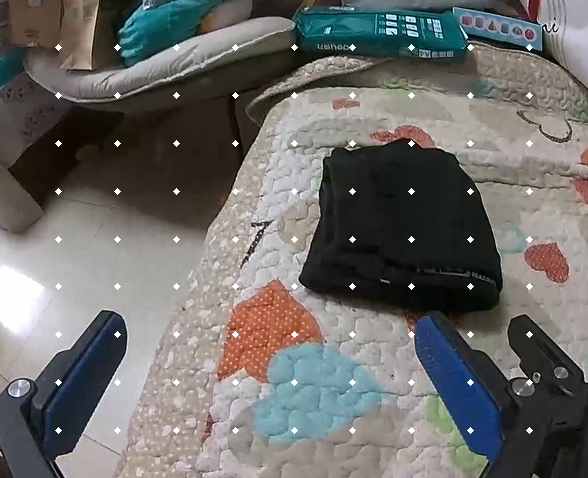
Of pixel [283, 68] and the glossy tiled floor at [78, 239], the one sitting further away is the glossy tiled floor at [78, 239].
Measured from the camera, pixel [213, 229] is 430mm away.
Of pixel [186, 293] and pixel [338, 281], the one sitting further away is pixel [186, 293].
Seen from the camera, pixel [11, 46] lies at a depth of 645mm.
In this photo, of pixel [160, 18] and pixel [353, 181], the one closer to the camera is pixel [353, 181].
